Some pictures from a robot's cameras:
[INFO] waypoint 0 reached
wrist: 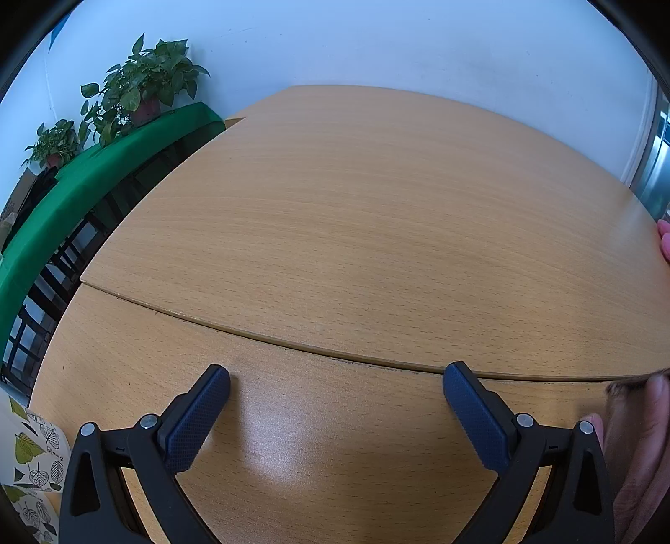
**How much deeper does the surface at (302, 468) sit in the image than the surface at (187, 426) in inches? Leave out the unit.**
0.8

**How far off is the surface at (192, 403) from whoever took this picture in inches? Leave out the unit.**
3.0

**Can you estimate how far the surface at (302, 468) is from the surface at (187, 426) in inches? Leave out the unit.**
2.0

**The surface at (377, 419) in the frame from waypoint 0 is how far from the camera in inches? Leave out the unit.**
4.0

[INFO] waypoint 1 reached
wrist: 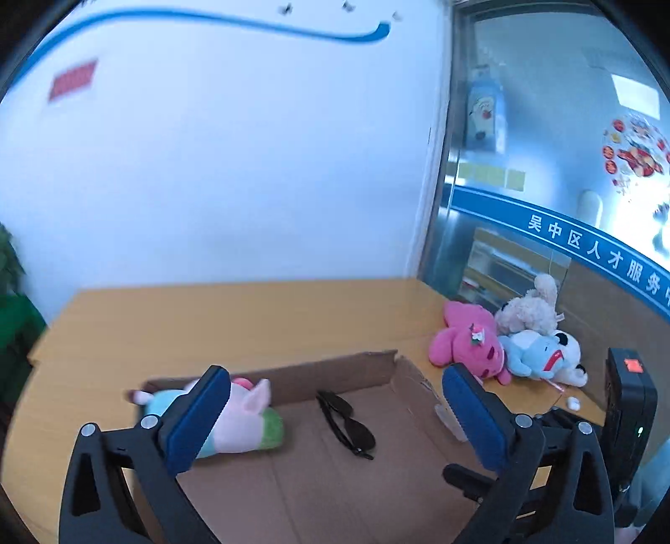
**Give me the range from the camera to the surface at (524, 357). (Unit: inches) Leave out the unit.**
19.2

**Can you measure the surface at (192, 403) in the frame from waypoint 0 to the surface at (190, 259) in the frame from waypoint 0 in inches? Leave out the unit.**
4.5

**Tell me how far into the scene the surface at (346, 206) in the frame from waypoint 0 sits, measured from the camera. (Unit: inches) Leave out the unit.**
7.4

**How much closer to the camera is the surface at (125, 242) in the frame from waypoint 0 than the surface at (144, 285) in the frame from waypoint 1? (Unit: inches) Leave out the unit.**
19.8

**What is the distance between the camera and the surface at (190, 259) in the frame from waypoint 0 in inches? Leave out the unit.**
6.2

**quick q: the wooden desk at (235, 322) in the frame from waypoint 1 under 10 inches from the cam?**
No.

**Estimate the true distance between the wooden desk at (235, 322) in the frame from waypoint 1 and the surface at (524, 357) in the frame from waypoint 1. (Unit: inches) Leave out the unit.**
28.6

